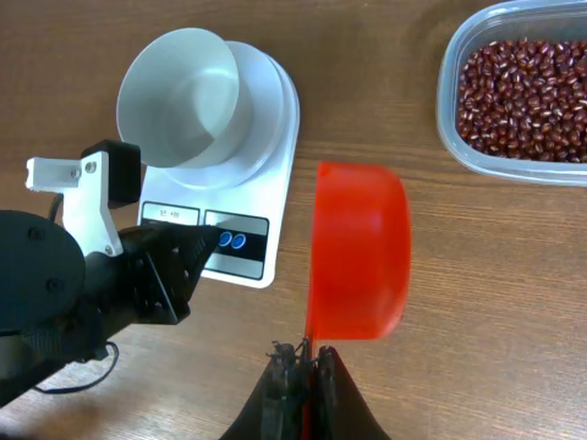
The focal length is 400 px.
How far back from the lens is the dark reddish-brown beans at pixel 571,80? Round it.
0.26 m.
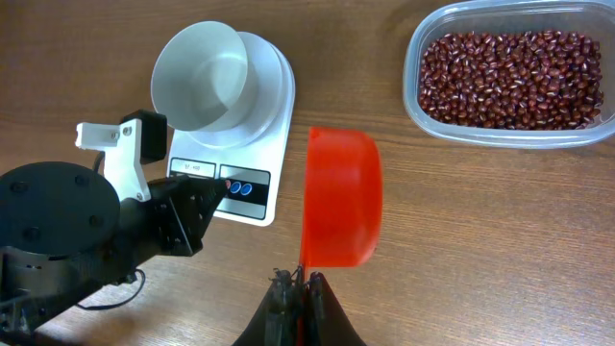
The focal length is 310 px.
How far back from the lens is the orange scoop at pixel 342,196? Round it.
0.09 m.
